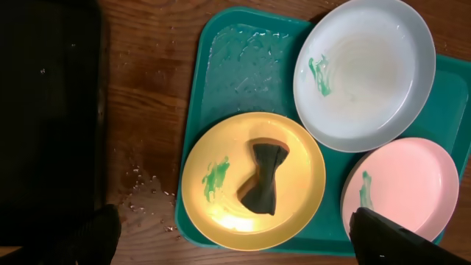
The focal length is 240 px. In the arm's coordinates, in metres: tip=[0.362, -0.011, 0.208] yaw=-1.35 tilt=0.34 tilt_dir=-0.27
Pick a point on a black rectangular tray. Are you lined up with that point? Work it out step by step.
Black rectangular tray: at (48, 110)
Where the gripper would land: (209, 135)
Offset right in the picture: about -0.183 m
Offset up in the picture: about 0.030 m
Picture right, in the arm's axes = (cos(yaw), sin(yaw)) = (cos(-1.35), sin(-1.35)) = (0.219, -0.976)
Picture up, in the arm's axes = (-sin(yaw), cos(yaw)) = (0.976, 0.219)
Move = offset right * picture right + offset up * picture up = -0.183 * (0.219, -0.976) + 0.030 * (0.976, 0.219) = (-0.011, 0.185) m
Target = tip + move = (0.362, -0.011) + (-0.011, 0.185) = (0.351, 0.174) m
Length of the move = sqrt((-0.011)^2 + 0.185^2) = 0.185 m
Lined up (within 0.02 m)? 0.185 >= 0.02, so no
